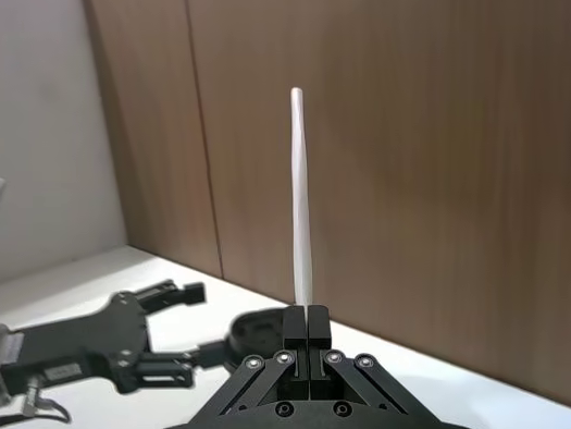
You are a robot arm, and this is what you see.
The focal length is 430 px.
[request] How far away does the point at x=86, y=290 sit from the point where this was shot? Roughly is fine. Tell me briefly.
[reply] The camera is 75 cm from the point at x=86, y=290.
[request] Would the point at x=439, y=341 be more than 90 cm from the camera in this shot? Return a boolean.
[reply] False
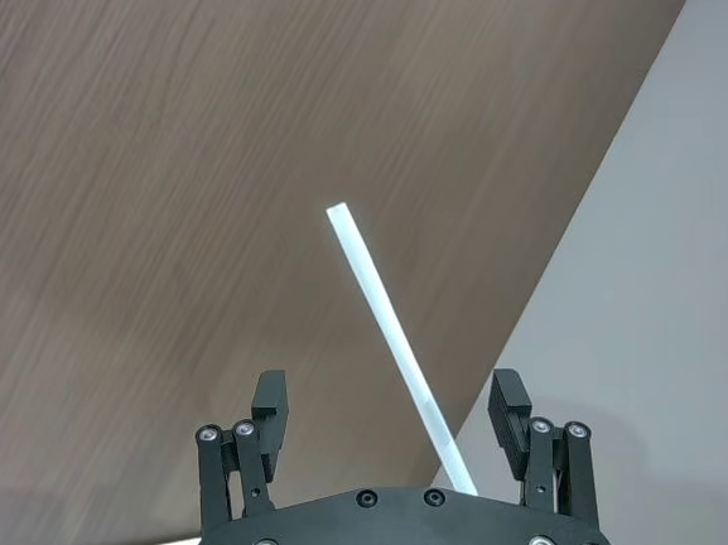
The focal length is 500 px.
[request] How far away does the point at x=718, y=423 sit from the point where this was shot? Roughly is fine. Tell me briefly.
[reply] The camera is 59 cm from the point at x=718, y=423.
[request] Would the point at x=158, y=78 be more than 18 cm from the camera in this shot? Return a boolean.
[reply] True
